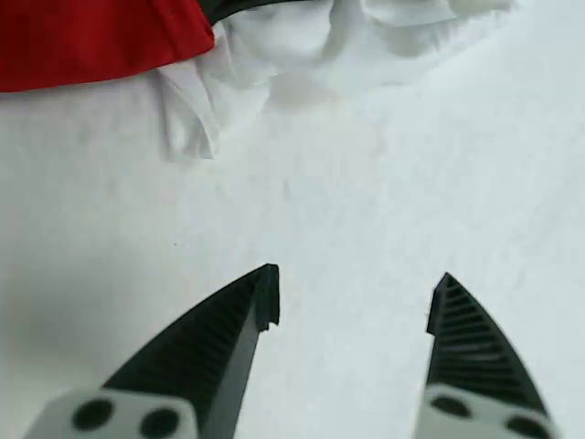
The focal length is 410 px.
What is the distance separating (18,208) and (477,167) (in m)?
0.257

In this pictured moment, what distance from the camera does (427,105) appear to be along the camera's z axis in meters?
0.226

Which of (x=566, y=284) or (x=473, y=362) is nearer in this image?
(x=473, y=362)

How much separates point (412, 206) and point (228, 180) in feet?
0.345

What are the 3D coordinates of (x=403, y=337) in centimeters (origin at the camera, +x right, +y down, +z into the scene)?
(6.1, 7.0, 24.8)

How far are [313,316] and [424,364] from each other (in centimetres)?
7.4

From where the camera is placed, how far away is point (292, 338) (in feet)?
0.811

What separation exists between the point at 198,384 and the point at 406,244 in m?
0.176

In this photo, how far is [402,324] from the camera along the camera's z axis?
0.810 ft

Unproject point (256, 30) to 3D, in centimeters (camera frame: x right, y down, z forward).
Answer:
(-2.4, -10.0, 21.8)

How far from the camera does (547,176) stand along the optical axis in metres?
0.235

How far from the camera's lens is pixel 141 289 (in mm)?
239

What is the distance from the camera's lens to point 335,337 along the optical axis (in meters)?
0.248

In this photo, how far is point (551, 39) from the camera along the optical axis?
222mm

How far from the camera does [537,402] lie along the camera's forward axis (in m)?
0.079

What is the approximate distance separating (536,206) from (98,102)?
9.82 inches

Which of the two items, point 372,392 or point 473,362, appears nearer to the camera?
point 473,362

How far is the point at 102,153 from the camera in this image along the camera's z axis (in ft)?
0.740

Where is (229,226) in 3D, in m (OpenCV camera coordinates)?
(-0.042, 0.004, 0.235)

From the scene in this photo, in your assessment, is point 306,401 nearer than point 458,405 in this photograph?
No

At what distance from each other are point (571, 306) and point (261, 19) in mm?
243
